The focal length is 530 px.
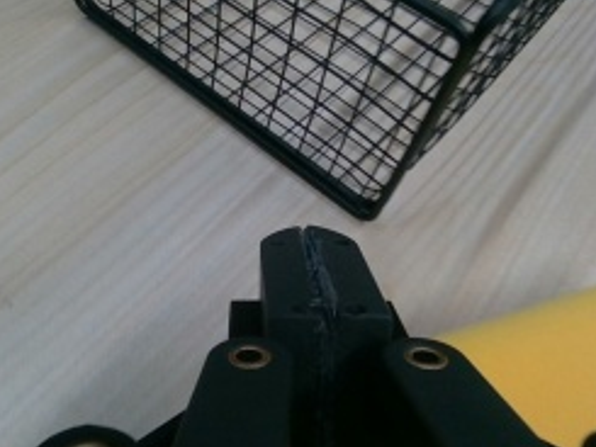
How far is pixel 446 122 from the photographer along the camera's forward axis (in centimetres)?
19.3

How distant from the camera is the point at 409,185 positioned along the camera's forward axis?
0.616ft

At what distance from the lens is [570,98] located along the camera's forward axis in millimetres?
220

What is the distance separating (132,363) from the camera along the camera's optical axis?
14.5cm

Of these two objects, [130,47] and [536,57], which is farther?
[536,57]

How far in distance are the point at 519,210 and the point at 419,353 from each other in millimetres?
131

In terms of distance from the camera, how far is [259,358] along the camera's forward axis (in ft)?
0.238

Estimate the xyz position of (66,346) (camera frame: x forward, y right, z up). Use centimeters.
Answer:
(14.4, -6.6, -3.5)

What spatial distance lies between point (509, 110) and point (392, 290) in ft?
0.311

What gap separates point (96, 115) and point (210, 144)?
4.3 centimetres

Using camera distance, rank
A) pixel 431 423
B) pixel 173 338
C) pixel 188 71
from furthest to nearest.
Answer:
pixel 188 71
pixel 173 338
pixel 431 423

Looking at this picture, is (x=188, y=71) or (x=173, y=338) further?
(x=188, y=71)

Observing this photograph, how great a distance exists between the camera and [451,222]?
18.2cm

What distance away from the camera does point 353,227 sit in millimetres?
176

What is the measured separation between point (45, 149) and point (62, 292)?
0.179 feet

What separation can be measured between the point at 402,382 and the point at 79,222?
129mm

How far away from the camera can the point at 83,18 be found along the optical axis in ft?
0.685

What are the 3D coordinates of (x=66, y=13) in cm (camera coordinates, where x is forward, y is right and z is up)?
(20.9, -9.4, 8.6)

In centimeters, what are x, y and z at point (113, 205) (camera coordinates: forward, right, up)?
(16.8, -6.0, 0.6)

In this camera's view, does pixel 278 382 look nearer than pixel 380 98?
Yes

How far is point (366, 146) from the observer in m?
0.193

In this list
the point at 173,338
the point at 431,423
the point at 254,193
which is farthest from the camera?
the point at 254,193
